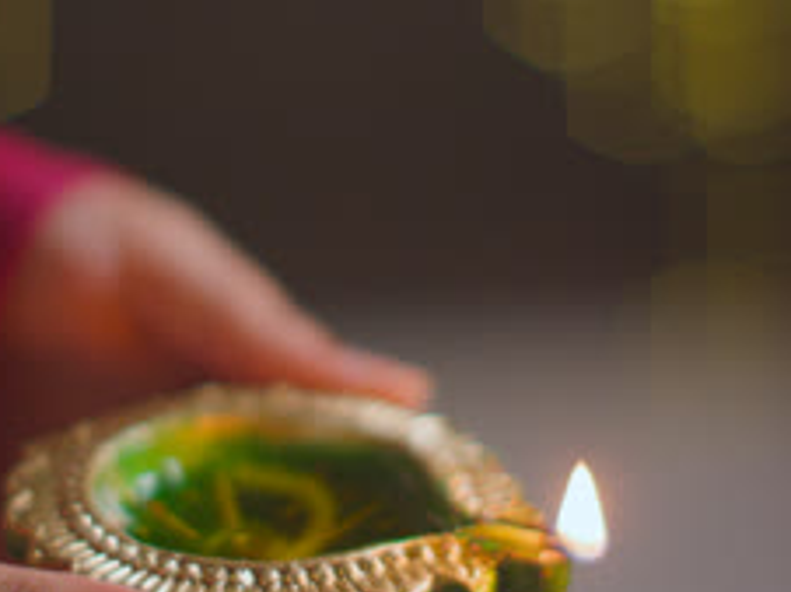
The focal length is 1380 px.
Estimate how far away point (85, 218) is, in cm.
32.4
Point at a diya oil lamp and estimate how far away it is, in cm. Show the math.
Location: (285, 513)
Edges: (12, 485), (572, 534)
Span in the image = √((572 − 12)² + (534 − 485)²) = 562 px
Real span ≈ 8.7 cm
Depth = focal length × real span ÷ span in the image = 1380 × 8.7 ÷ 562 = 21.4 cm
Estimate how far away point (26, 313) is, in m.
0.313
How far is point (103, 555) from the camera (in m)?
0.196
